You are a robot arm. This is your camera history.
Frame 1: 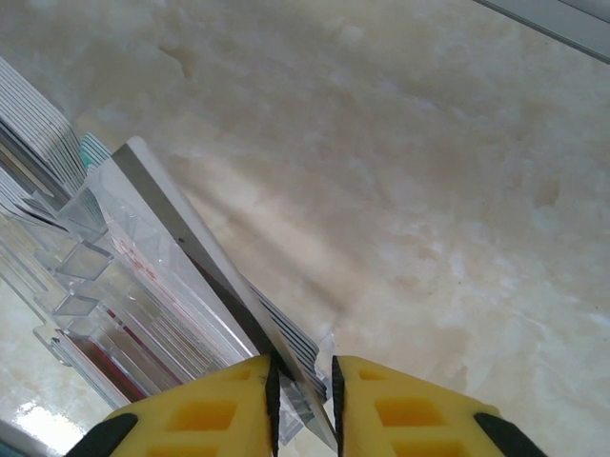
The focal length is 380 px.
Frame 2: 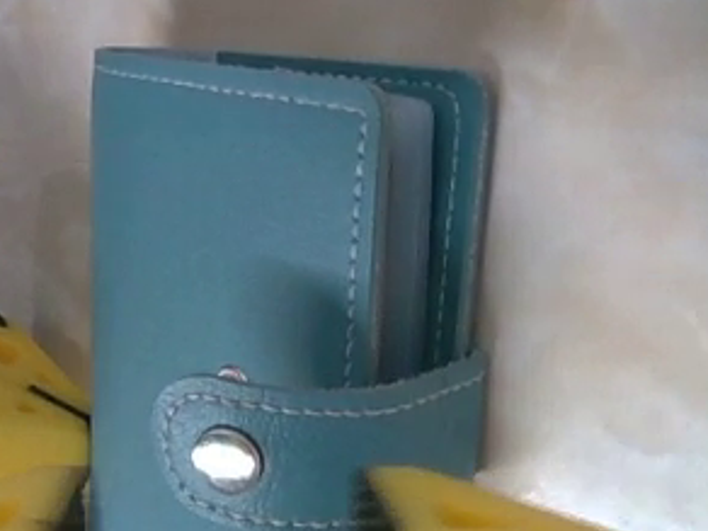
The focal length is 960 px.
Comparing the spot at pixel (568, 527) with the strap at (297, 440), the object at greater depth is the strap at (297, 440).
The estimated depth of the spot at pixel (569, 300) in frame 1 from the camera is 19.8 cm.
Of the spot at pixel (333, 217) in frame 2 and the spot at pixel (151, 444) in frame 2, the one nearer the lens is the spot at pixel (333, 217) in frame 2.
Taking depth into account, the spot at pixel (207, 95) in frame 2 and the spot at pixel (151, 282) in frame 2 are 3.6 cm apart.
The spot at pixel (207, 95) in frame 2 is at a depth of 14.5 cm.
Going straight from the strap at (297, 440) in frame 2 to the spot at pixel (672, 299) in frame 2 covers 5.3 cm.
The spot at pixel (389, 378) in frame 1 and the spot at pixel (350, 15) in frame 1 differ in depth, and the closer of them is the spot at pixel (389, 378) in frame 1.
